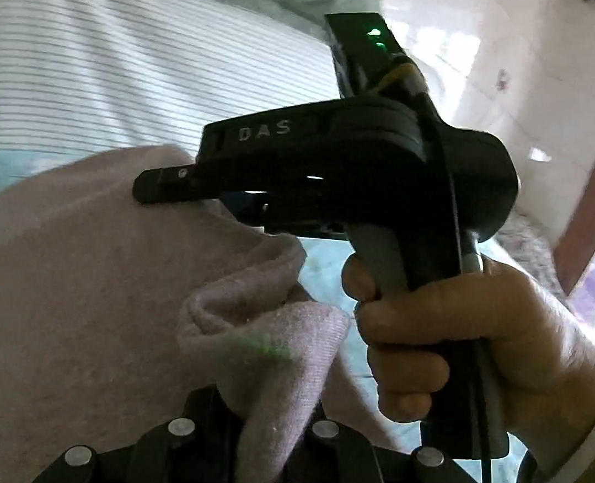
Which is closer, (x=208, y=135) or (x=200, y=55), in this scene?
(x=208, y=135)

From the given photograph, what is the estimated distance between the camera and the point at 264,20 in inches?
17.78

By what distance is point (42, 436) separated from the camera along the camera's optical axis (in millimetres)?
94

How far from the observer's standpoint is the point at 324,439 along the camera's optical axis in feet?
0.237

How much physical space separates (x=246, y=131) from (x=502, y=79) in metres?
1.496

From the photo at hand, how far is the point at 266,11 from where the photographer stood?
1.472 feet

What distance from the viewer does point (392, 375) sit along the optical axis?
114mm

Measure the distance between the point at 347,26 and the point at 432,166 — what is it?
91 millimetres

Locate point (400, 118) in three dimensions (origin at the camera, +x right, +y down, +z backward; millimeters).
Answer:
(32, -37, -95)

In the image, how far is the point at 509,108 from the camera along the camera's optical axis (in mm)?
1251

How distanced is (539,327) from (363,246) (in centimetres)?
7.4

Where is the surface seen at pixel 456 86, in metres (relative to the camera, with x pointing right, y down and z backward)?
(0.565, -0.545, -1.012)

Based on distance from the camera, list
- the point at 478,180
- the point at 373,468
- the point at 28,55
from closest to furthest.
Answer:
the point at 373,468 < the point at 478,180 < the point at 28,55

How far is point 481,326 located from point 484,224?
0.037 meters

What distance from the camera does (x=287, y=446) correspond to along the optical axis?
7.0 cm

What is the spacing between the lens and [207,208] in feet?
0.577

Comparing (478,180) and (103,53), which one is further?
(103,53)

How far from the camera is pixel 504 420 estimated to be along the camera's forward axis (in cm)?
10.1

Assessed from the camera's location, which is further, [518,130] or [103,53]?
[518,130]

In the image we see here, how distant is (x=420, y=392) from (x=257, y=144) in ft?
0.347

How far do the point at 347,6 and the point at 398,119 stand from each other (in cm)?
52.5

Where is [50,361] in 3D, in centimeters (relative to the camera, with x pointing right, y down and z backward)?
(-11.1, 5.3, -11.7)

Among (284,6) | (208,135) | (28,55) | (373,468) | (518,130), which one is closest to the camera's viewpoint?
(373,468)
